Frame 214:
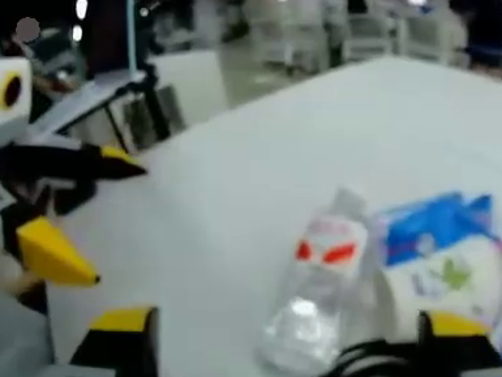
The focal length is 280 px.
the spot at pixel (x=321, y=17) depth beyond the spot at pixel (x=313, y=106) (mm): 2214
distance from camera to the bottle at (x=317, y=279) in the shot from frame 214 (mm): 176
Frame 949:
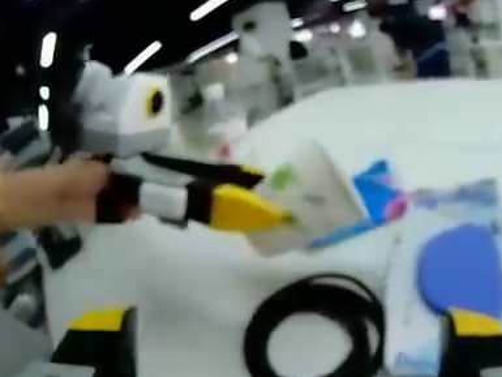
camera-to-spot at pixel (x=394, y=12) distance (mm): 2358
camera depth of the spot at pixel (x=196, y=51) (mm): 4479
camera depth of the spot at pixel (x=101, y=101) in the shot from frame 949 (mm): 185
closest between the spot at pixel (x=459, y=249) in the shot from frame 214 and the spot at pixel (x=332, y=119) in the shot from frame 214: spot at pixel (x=459, y=249) in the shot from frame 214
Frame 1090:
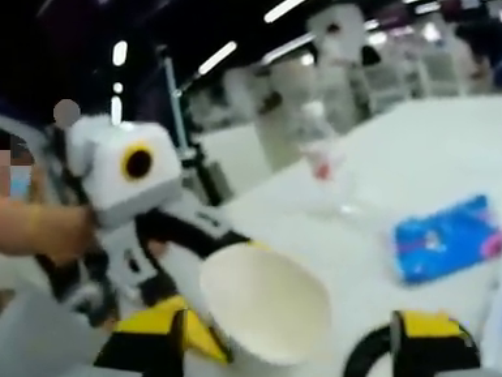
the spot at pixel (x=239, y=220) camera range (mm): 562
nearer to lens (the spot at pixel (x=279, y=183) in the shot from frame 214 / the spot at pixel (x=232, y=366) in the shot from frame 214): spot at pixel (x=232, y=366) in the shot from frame 214
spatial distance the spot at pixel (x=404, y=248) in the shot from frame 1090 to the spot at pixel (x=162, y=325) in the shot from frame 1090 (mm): 253
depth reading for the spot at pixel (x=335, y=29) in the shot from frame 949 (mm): 2986
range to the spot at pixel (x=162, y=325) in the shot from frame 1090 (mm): 95
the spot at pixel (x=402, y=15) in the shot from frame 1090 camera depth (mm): 2545
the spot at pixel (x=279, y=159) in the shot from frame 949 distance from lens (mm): 536
